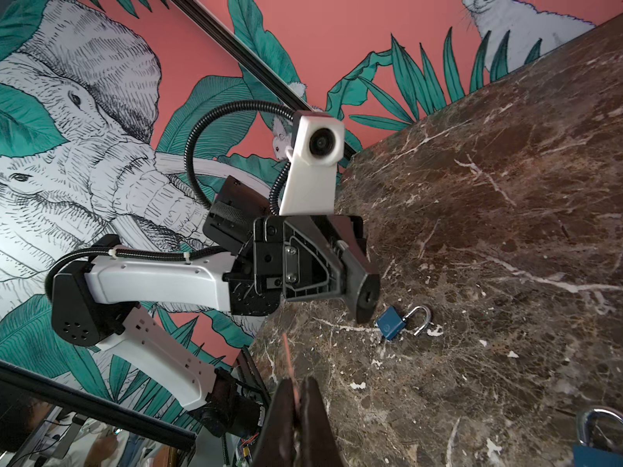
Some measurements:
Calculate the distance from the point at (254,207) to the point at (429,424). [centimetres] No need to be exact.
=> 29 cm
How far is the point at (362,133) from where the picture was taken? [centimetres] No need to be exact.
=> 87 cm
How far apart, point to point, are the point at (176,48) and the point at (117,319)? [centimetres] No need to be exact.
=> 75 cm
